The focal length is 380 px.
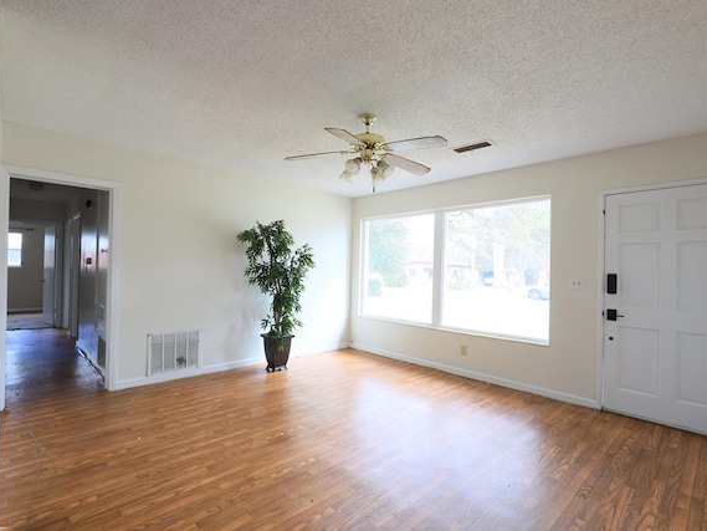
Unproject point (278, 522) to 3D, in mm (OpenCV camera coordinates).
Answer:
(-399, 1378, 2010)

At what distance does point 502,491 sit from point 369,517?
89 cm

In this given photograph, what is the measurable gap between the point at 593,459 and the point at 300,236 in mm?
4314

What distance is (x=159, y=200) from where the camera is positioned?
4344mm

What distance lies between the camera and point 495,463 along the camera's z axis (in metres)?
2.69

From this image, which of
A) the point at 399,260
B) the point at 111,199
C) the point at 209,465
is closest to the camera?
the point at 209,465

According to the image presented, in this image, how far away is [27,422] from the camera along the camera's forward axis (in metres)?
3.18

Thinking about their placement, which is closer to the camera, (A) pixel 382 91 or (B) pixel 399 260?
(A) pixel 382 91

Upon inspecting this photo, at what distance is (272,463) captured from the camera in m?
2.62

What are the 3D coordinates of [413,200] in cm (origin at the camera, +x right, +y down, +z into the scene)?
(89, -96, 557)

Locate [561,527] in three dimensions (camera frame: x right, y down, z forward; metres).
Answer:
(1.12, 1.42, 2.03)

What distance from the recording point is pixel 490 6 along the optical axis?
5.86 feet

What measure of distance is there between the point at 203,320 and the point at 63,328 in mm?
5002

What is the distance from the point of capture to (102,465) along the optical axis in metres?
2.53

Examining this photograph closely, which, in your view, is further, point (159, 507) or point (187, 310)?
point (187, 310)

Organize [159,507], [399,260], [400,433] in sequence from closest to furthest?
1. [159,507]
2. [400,433]
3. [399,260]

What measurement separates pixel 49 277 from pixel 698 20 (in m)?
10.8

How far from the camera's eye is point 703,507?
2.22m

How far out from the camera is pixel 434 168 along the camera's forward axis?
4.52 meters

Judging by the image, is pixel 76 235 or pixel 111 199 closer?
pixel 111 199

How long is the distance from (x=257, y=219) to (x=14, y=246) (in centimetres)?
861

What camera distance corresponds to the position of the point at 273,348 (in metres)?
4.84

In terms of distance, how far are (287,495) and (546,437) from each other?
2.18 metres
